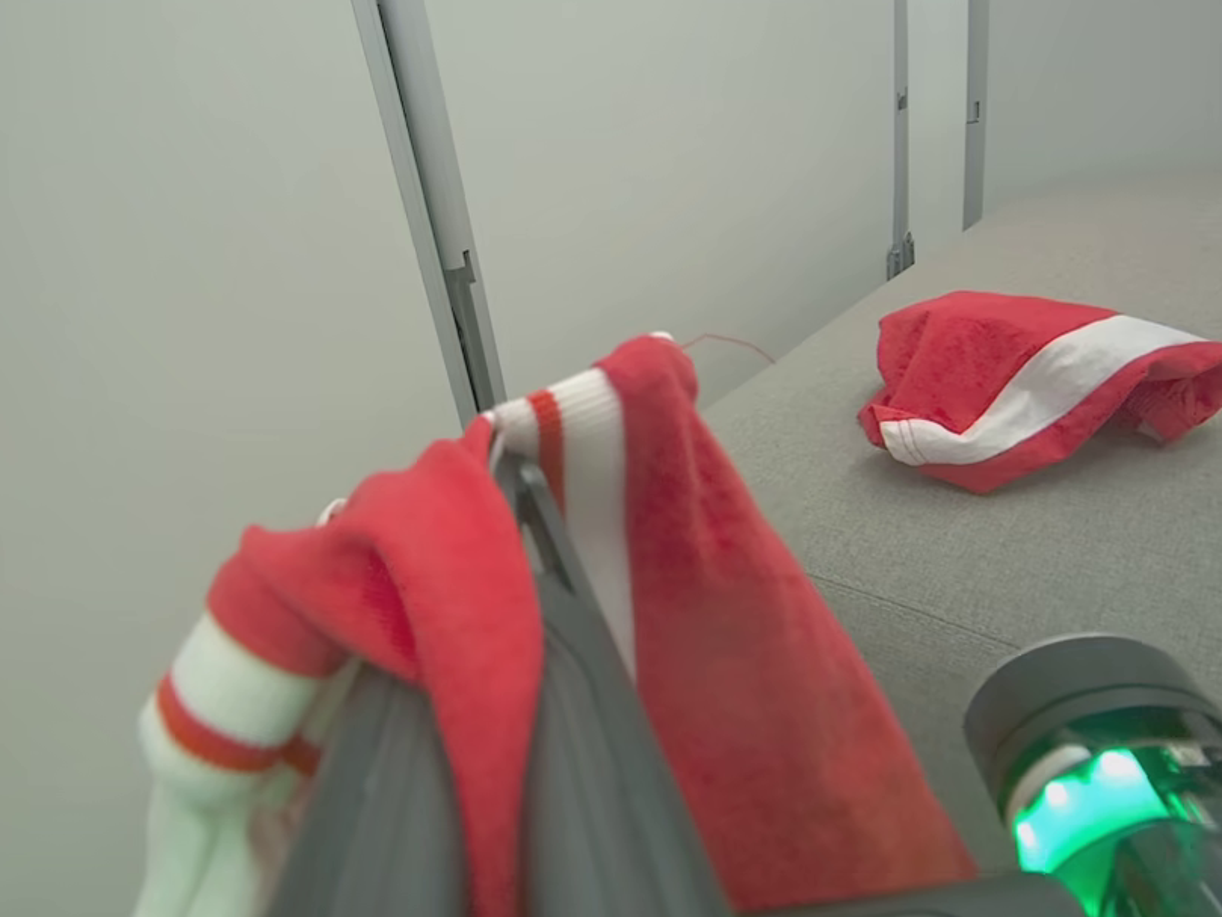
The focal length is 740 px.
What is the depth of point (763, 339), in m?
1.208
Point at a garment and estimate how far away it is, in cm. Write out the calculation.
Pixel: (1014, 369)
Edge pixels: (1043, 465), (1069, 304)
Size in pixels = sqrt((1069 - 1043)^2 + (465 - 304)^2) = 163 px
Actual size: about 10.0 cm
Depth = focal length * actual size / size in pixels = 740 * 10.0 / 163 = 45.4 cm
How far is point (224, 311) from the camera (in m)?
0.589
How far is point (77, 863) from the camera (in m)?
0.573
